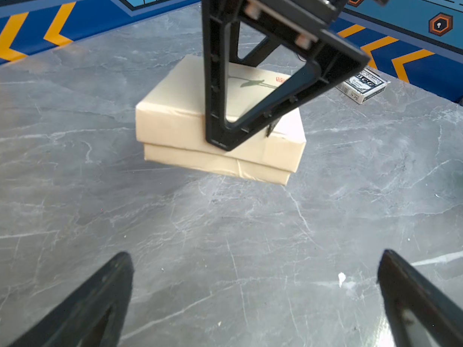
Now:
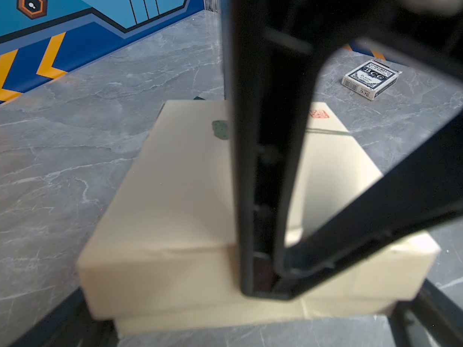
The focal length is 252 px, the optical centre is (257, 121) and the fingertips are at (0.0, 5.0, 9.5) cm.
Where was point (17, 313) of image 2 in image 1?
[23, 250]
